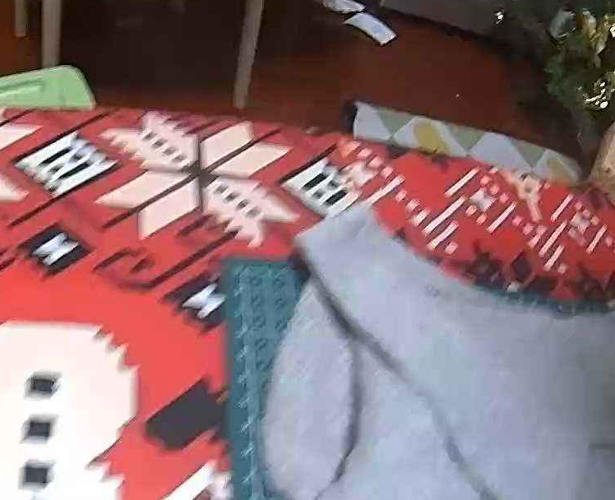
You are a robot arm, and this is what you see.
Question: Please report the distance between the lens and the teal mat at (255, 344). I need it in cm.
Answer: 24

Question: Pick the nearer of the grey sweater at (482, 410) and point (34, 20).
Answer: grey sweater at (482, 410)

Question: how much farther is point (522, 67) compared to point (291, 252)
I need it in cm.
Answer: 128

